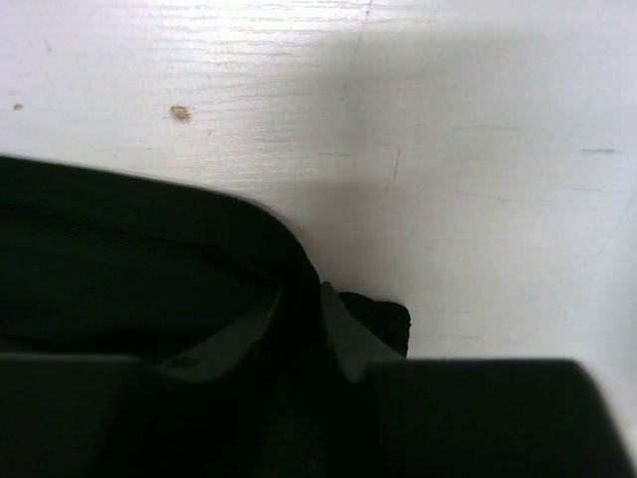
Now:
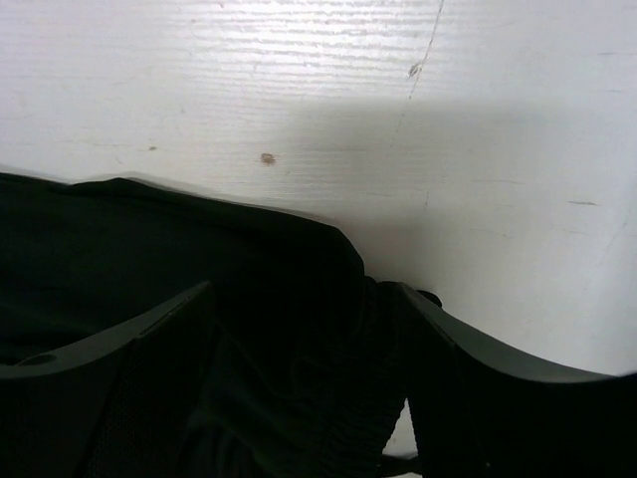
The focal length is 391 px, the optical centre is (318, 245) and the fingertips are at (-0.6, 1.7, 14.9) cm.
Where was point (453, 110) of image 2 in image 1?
[427, 31]
